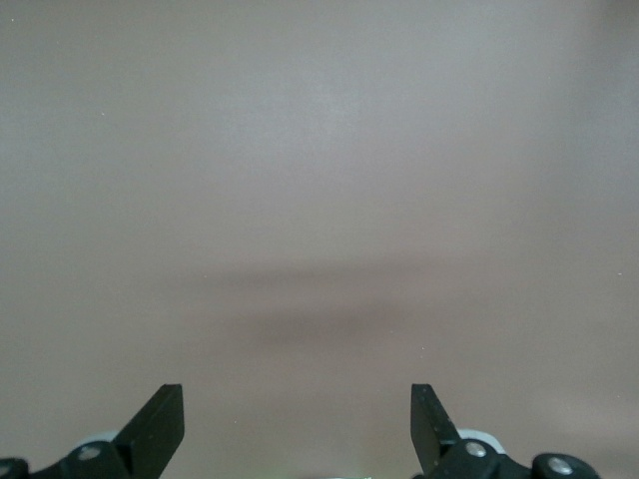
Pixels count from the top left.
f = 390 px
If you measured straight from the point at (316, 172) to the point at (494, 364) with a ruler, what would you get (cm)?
About 44cm apart.
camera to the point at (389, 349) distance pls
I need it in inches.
It's about 25in away.
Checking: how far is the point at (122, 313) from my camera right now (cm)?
63cm or so.
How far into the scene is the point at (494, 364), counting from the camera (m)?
Approximately 0.65m.
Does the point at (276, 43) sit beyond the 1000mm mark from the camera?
No
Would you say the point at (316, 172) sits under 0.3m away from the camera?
No
